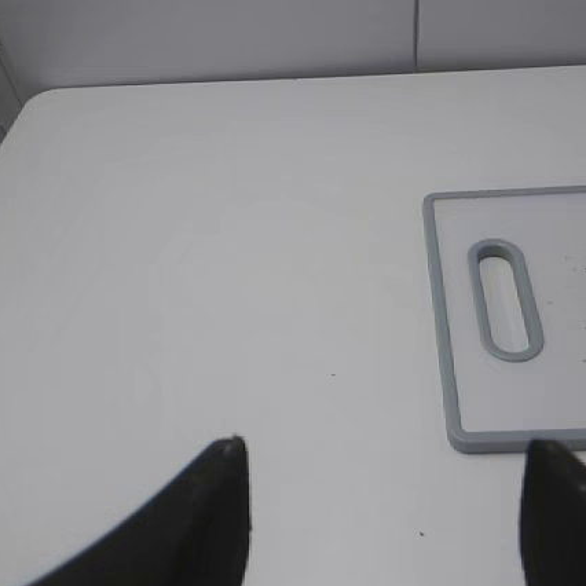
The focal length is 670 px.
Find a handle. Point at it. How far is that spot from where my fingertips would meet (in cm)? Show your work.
Where the fingertips would meet: pixel (385, 492), depth ≈ 12.0 cm
Handle: pixel (498, 248), depth ≈ 49.3 cm
Ahead = object depth - fingertip depth = 49.3 - 12.0 = 37.3 cm
Right of the fingertips ≈ 8.9 cm
Down from the fingertips ≈ -7.8 cm
Total distance = sqrt(ahead^2 + right^2 + down^2) = sqrt(37.3^2 + 8.9^2 + (-7.8)^2) = 39.1 cm
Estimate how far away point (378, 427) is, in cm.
40.2
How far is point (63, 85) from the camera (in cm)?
69.6
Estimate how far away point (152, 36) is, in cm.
66.4
